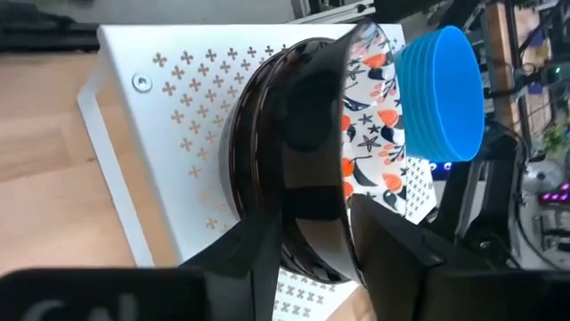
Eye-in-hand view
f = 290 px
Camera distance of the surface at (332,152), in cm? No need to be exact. 9
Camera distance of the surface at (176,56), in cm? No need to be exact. 17
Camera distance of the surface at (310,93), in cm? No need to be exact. 10
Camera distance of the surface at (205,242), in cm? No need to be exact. 17
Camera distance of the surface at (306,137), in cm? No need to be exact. 10
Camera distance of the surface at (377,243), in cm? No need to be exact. 8
